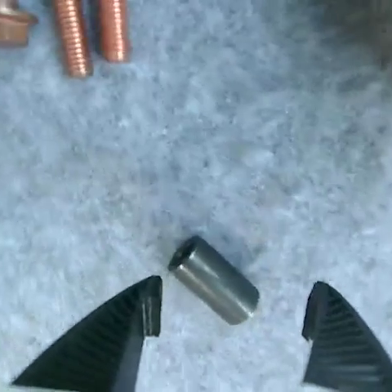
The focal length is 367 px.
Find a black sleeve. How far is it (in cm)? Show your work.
Location: (214, 280)
Edges: (178, 248), (253, 315)
Apparent size = √((253 − 178)² + (315 − 248)²) = 101 px
Actual size ≈ 4.6 cm
Distance from the camera = focal length × actual size / apparent size = 367 × 4.6 / 101 = 16.7 cm
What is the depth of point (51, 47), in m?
0.12
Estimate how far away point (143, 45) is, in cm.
12.0
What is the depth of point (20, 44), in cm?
11.9
